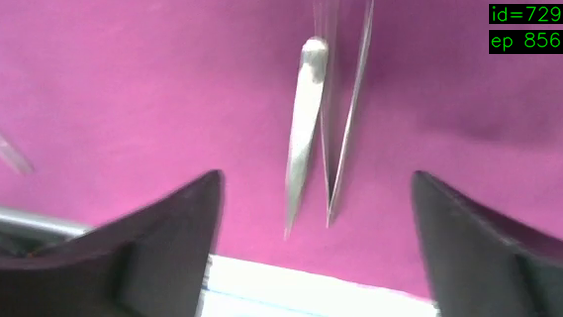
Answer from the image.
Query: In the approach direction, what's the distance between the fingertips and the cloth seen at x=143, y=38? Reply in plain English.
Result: Approx. 0.067 m.
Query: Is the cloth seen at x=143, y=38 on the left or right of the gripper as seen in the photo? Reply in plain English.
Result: For the cloth seen at x=143, y=38, it's left.
